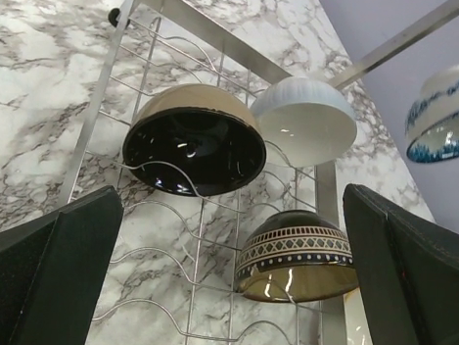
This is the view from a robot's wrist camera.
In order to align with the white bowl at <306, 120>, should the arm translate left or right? right
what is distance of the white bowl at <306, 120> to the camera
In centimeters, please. 38.1
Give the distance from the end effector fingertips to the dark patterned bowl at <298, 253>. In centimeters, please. 16.1
